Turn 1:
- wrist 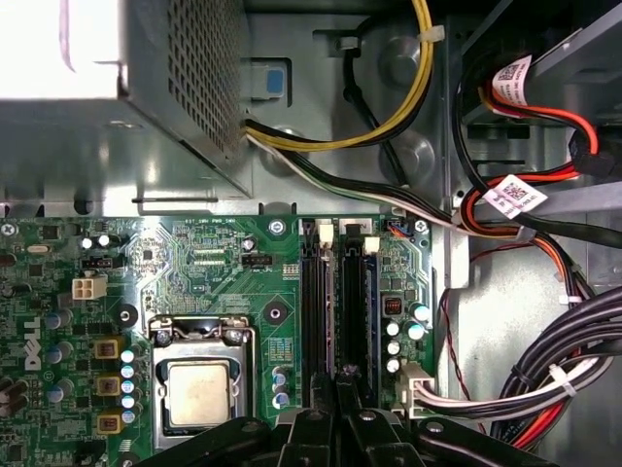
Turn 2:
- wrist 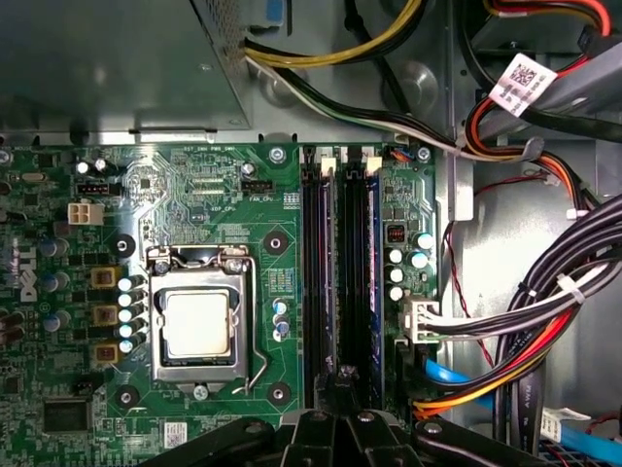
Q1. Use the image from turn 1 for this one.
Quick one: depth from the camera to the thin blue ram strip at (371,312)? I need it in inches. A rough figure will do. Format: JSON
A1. {"estimate_in": 7}

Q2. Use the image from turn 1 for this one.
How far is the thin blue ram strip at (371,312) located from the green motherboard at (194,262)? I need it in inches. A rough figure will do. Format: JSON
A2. {"estimate_in": 4}

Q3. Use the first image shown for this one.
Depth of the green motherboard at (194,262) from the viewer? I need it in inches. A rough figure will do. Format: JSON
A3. {"estimate_in": 8}

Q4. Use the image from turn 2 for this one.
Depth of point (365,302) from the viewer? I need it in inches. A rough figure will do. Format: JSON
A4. {"estimate_in": 7}

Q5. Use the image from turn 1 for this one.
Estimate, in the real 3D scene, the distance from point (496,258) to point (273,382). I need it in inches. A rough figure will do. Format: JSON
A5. {"estimate_in": 5}

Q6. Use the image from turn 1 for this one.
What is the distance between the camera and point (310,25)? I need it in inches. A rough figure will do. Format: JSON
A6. {"estimate_in": 8}

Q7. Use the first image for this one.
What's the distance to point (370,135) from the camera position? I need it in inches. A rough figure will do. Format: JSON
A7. {"estimate_in": 6}

